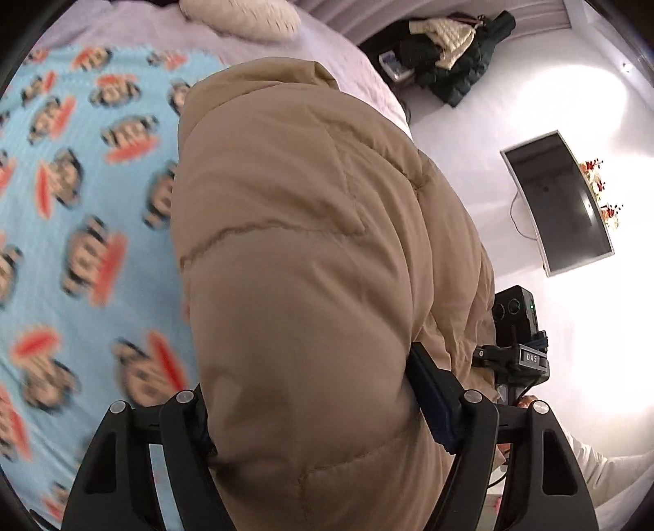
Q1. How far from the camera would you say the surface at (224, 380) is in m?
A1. 0.07

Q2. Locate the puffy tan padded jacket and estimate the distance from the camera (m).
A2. (307, 225), 0.09 meters

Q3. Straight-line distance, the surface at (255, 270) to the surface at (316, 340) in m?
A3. 0.03

